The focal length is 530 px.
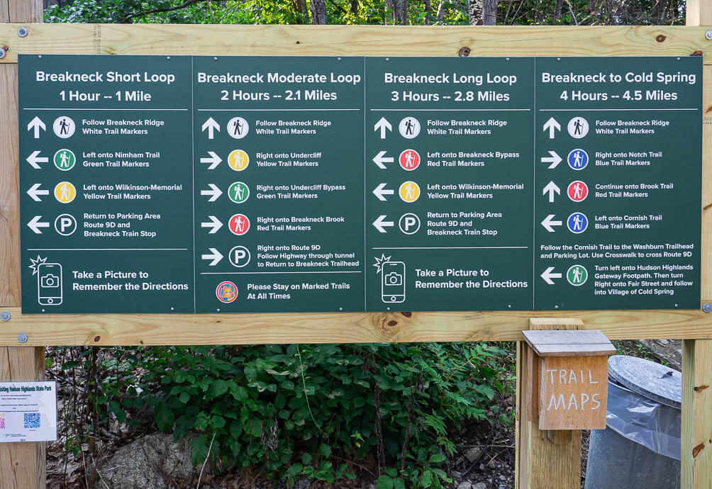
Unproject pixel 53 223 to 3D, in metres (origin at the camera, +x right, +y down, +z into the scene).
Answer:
(-1.50, -0.10, 2.66)

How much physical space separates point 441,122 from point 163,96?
1402mm

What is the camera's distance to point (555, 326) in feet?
8.78

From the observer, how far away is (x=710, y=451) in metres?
2.73

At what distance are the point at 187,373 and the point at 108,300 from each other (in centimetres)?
114

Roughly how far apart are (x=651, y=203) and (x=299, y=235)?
1791mm

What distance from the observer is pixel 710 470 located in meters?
2.74

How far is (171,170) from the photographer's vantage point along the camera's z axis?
2.68 meters

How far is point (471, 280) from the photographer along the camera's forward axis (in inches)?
107

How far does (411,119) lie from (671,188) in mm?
1366

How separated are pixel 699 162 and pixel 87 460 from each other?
4214mm

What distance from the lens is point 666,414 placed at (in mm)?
3382

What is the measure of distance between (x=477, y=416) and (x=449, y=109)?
7.42ft

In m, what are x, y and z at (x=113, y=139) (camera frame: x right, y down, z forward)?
(-1.21, -0.52, 2.68)

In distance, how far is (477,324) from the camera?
2724 mm

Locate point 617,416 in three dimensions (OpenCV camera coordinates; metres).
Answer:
(1.73, 1.14, 3.52)

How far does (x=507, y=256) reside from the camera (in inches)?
107

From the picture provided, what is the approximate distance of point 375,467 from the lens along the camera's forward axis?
390 cm
